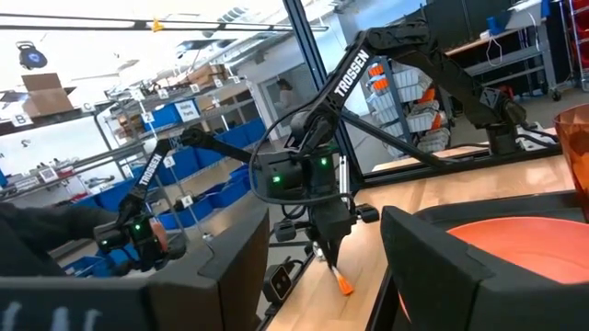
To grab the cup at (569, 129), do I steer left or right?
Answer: Right.
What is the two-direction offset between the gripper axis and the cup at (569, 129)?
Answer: 12.2 in right, then 0.9 in down.
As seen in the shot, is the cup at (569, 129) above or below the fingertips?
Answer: Above.
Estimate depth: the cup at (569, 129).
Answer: 13.6 in.
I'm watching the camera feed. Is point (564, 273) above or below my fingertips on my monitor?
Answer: Below.
